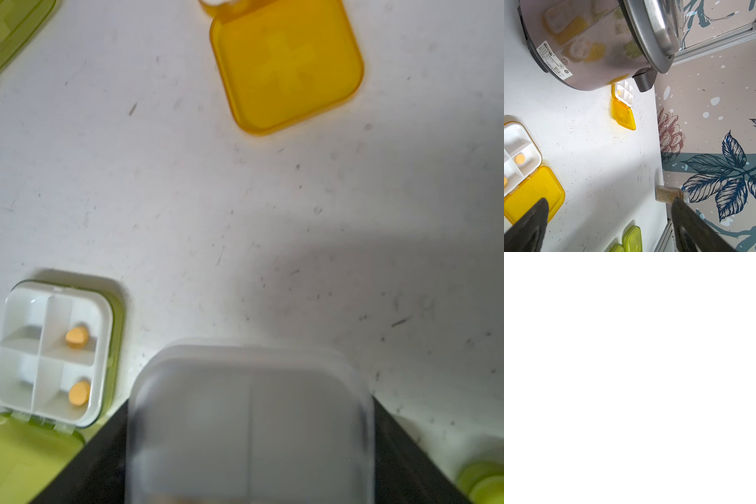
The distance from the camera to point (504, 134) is 14.8 centimeters.
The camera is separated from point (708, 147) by 65.0 centimeters.
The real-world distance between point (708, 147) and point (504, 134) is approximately 69.1 centimeters.
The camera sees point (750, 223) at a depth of 58.6 centimeters.
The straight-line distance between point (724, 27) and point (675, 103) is 31.6 centimeters.
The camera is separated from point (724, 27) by 58.4 centimeters.
